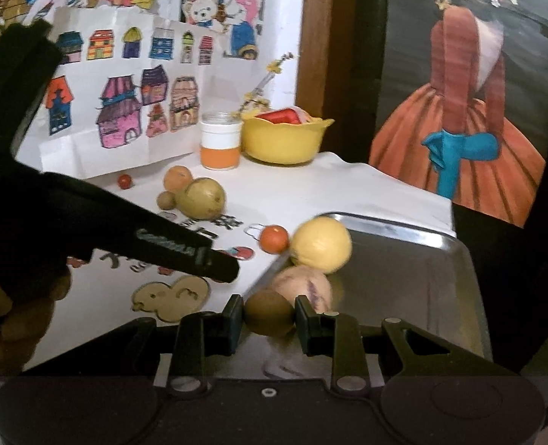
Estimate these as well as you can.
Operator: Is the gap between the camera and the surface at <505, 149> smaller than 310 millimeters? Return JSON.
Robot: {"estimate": false}
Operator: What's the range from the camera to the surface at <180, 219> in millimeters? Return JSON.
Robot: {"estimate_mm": 354}
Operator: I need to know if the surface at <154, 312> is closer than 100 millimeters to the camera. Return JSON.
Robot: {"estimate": false}
